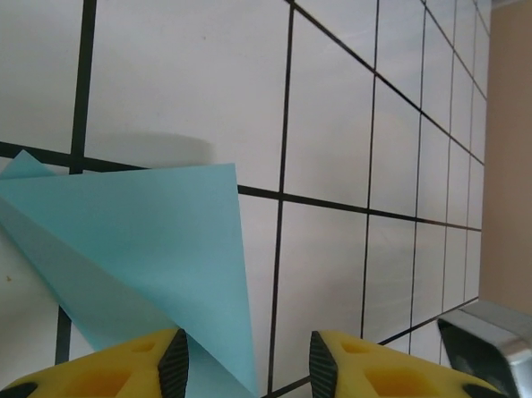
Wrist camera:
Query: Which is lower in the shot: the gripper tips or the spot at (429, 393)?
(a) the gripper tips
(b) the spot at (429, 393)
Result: (b)
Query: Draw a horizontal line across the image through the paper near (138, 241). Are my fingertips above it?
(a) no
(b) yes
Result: (a)
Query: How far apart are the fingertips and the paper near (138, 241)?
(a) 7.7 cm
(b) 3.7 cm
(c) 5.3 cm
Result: (c)
